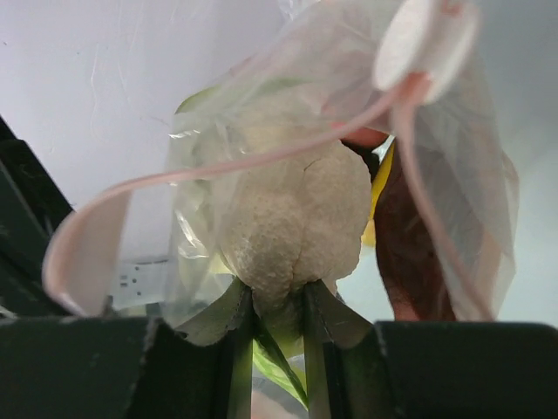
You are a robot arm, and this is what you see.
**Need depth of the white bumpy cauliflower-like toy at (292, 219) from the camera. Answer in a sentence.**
From the lens, the white bumpy cauliflower-like toy at (292, 219) is about 4.7 inches away.

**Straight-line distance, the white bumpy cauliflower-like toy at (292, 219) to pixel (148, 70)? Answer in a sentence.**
The vector from the white bumpy cauliflower-like toy at (292, 219) to pixel (148, 70) has a length of 24.3 inches.

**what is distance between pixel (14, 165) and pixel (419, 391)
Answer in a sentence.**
Measured point to point, pixel (14, 165) and pixel (419, 391) are 6.1 inches apart.

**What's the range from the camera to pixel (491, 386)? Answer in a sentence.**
Seen from the camera, pixel (491, 386) lies at a depth of 1.3 inches.

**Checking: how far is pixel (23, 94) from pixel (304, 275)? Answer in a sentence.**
The actual distance between pixel (23, 94) and pixel (304, 275) is close to 26.6 inches.

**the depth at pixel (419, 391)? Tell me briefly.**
Measured from the camera, pixel (419, 391) is 1.3 inches away.

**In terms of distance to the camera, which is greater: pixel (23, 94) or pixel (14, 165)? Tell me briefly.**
For pixel (23, 94) versus pixel (14, 165), the deeper object is pixel (23, 94).

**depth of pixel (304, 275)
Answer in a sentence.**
Seen from the camera, pixel (304, 275) lies at a depth of 4.9 inches.

